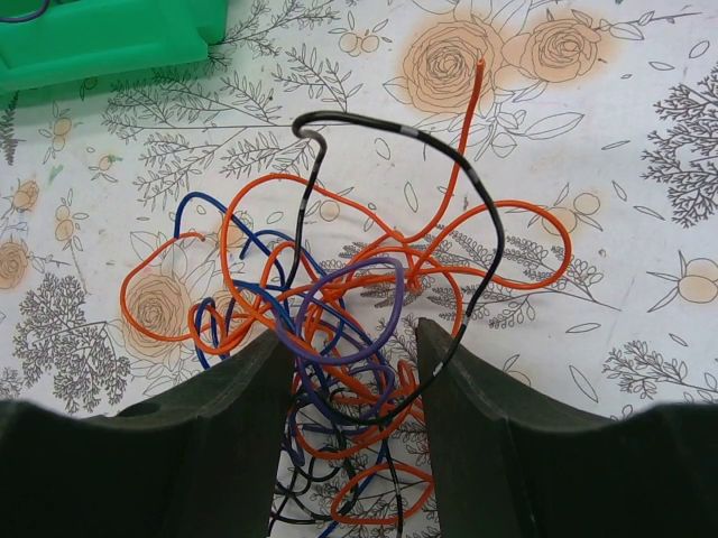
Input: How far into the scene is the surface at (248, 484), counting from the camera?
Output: Depth: 88 mm.
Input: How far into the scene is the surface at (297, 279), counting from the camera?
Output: Depth: 185 mm.
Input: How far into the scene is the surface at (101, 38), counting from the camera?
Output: Depth: 190 mm.
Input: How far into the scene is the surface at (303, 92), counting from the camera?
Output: Depth: 198 mm.
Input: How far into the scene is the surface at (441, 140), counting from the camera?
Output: Depth: 175 mm.
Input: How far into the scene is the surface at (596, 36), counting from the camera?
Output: Depth: 162 mm.
